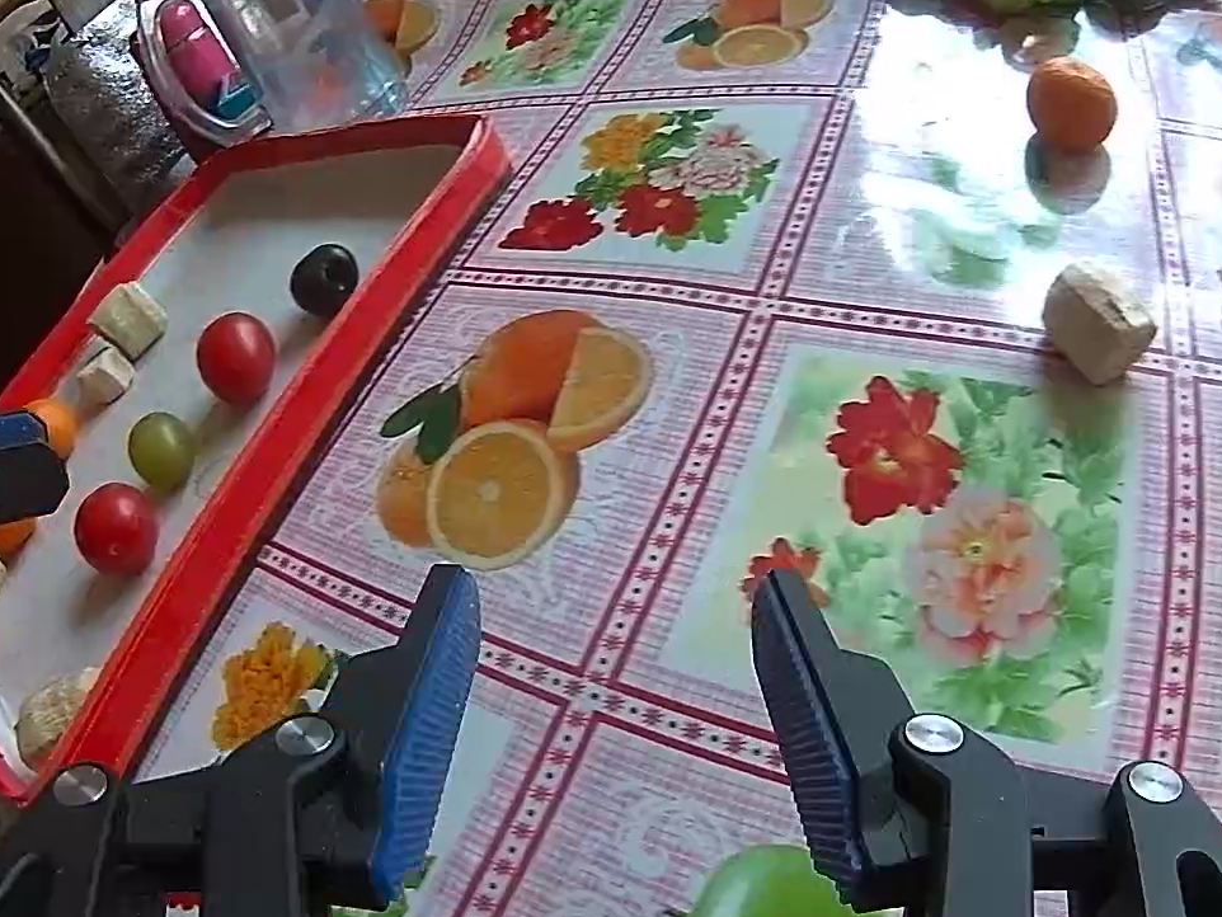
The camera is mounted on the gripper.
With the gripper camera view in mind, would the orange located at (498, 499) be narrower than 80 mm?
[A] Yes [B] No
[A]
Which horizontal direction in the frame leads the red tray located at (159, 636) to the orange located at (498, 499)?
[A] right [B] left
[A]
